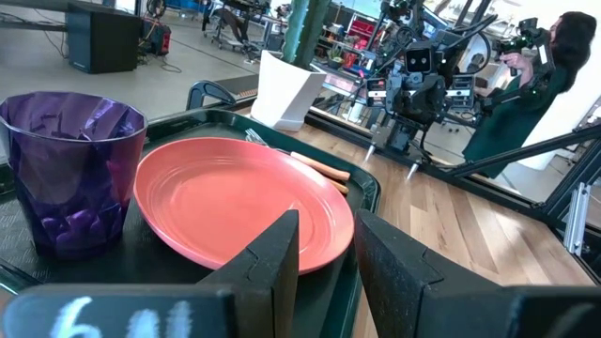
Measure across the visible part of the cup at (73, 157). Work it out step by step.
Physical size ≈ 13.3 cm
Edge pixels: (73, 93), (73, 258)
Size in pixels = 258 - 93 = 165 px
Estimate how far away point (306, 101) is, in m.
0.67
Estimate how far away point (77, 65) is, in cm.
295.7
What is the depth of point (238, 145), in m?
0.45
